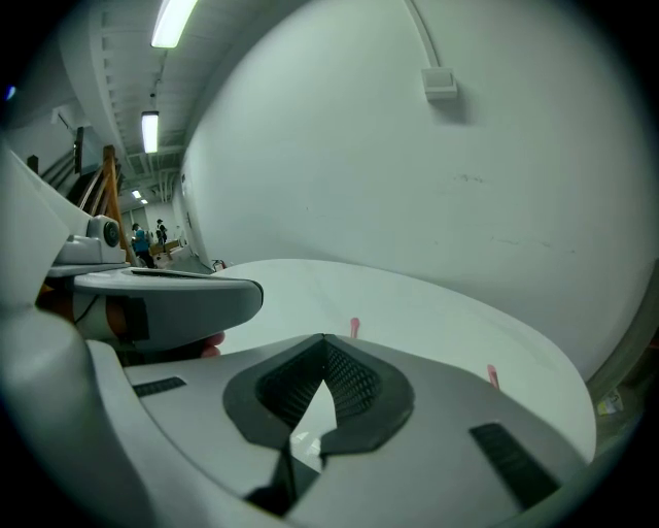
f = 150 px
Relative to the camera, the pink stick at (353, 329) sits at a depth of 305 mm.
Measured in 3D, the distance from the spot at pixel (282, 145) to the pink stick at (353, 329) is 794 mm.
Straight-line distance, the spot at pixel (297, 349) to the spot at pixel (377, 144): 553 mm.
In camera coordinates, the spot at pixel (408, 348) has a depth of 254 mm.
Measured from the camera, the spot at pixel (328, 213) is 606 mm away.
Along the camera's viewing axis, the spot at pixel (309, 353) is 85 mm out.
